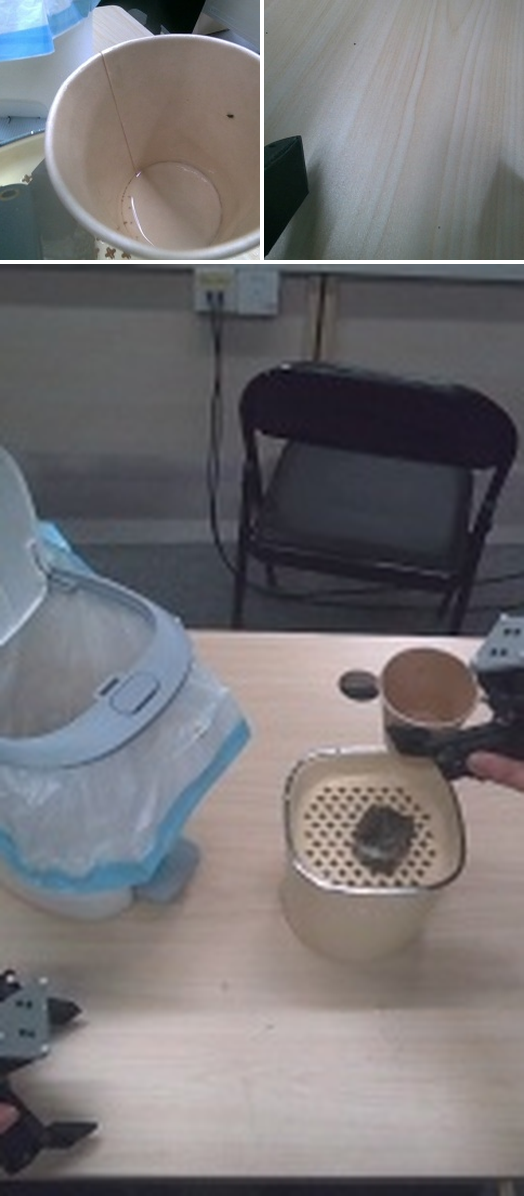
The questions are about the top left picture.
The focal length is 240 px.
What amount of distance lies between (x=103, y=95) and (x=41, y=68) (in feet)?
0.610

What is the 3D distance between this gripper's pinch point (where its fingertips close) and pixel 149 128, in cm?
3.0

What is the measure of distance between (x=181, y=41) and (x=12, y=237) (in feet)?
0.272

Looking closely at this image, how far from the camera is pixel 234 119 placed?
0.331 ft

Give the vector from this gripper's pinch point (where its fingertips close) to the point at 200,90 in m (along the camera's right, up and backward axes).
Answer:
(0.017, 0.025, 0.005)

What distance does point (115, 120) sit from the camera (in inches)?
4.53

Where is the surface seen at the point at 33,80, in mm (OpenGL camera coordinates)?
(-106, 54, -264)

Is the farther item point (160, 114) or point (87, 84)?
point (160, 114)

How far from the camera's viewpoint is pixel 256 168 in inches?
3.60

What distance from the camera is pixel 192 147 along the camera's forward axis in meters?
0.152

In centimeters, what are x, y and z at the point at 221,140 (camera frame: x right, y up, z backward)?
(4.8, -0.5, -12.2)

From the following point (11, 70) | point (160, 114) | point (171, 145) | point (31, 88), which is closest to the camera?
point (160, 114)

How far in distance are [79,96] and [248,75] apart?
0.062 metres

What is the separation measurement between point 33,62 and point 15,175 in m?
0.119

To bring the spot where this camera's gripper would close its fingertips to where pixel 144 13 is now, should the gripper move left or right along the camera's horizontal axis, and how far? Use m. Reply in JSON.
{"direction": "right", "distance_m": 0.090}

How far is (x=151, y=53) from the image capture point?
0.093 meters

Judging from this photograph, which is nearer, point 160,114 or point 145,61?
point 145,61

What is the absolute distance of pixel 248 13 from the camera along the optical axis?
142.4 cm

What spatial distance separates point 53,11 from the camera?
0.183 m

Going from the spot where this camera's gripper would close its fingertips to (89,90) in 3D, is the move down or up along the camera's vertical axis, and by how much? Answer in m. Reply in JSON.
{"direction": "up", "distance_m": 0.021}

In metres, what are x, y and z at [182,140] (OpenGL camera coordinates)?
(0.034, -0.007, -0.150)

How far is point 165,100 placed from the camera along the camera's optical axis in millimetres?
120

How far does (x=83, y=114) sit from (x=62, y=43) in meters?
0.187

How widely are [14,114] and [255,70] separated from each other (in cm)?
30.9

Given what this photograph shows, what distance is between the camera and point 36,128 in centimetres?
31.6

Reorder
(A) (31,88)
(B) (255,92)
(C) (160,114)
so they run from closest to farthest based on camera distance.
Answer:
(B) (255,92) → (C) (160,114) → (A) (31,88)

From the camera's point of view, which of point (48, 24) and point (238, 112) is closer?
point (238, 112)
